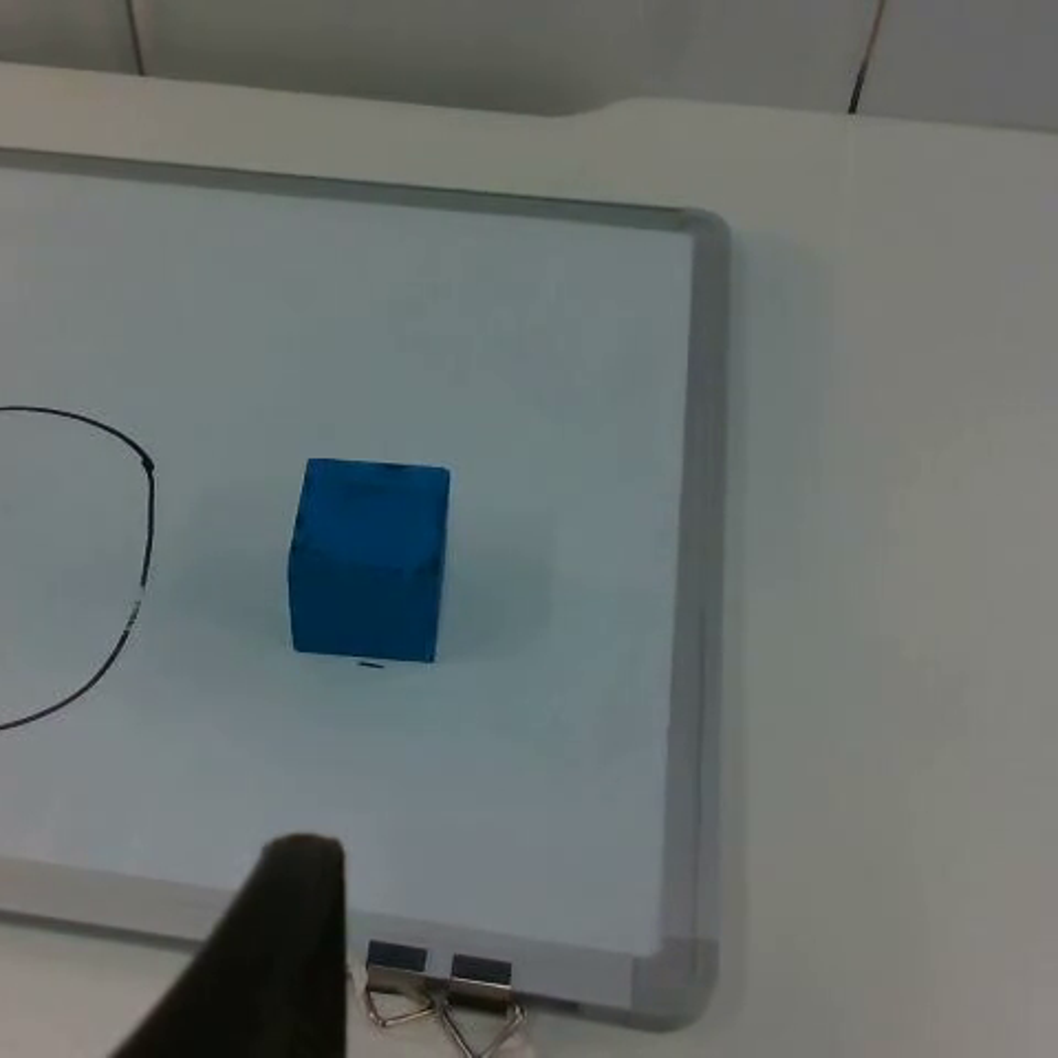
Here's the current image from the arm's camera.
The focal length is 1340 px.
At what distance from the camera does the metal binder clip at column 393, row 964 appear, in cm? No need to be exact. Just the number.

39

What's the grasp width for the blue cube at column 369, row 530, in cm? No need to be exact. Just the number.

5

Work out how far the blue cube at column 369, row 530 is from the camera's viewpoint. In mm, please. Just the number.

438

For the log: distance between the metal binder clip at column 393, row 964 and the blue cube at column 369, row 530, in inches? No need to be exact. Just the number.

5

